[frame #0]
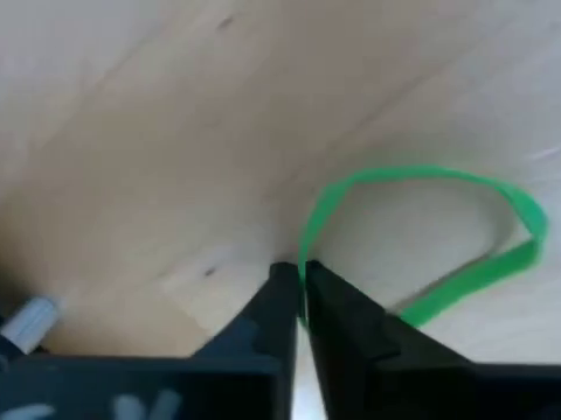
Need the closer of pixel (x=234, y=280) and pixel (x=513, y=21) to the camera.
pixel (x=513, y=21)
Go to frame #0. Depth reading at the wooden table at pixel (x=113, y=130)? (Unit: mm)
87 millimeters
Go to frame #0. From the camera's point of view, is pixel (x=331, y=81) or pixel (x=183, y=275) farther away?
pixel (x=183, y=275)
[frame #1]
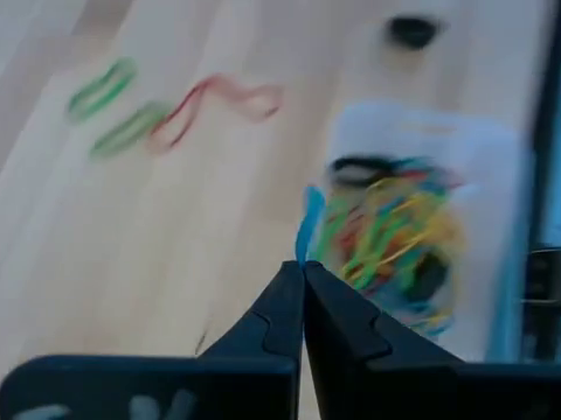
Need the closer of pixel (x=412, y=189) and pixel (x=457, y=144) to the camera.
pixel (x=412, y=189)
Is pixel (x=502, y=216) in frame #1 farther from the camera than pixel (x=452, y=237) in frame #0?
yes
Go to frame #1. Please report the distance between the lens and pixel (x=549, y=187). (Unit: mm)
365 millimeters
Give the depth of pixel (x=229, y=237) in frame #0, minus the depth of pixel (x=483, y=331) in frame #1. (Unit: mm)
-232 millimeters
